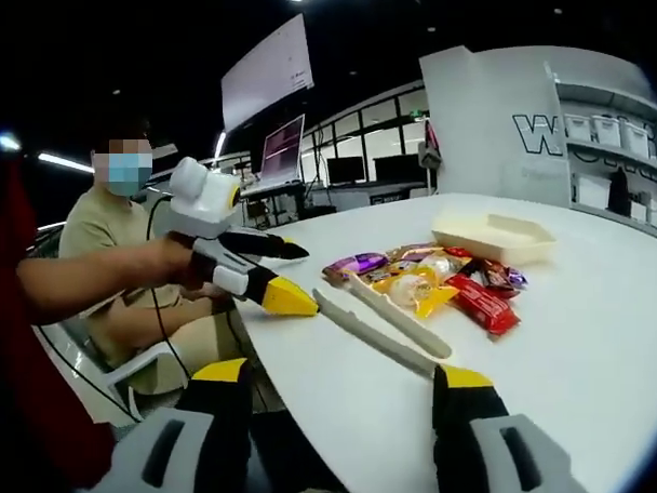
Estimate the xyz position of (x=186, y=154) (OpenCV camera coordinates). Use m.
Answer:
(-3.406, -2.265, 4.379)

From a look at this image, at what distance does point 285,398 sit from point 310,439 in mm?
34

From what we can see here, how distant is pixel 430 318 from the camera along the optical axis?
6.60 inches

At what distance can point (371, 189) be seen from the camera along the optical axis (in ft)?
7.590

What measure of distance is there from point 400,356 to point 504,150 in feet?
9.258

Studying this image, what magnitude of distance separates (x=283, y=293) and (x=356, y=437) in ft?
0.425

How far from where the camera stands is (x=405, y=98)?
10.545 ft

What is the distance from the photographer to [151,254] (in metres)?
0.198

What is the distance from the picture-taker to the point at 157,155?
155.77 inches

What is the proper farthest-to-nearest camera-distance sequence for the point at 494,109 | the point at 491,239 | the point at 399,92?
the point at 399,92 → the point at 494,109 → the point at 491,239

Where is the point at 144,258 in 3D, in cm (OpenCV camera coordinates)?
(-20.7, 0.9, 19.4)

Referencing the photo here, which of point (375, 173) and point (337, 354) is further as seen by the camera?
point (375, 173)

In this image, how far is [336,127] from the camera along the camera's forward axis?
4.678 meters

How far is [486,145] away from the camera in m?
1.975

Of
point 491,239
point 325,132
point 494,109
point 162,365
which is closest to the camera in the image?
point 491,239

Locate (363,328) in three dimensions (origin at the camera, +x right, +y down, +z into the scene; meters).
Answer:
(0.027, 0.063, 0.168)

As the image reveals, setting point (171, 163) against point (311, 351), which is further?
point (171, 163)

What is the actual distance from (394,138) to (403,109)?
593 mm

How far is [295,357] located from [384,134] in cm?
445.2

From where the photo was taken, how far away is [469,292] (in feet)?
0.550

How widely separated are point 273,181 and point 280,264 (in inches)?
24.82

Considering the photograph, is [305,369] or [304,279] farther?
[304,279]

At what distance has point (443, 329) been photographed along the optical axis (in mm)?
151
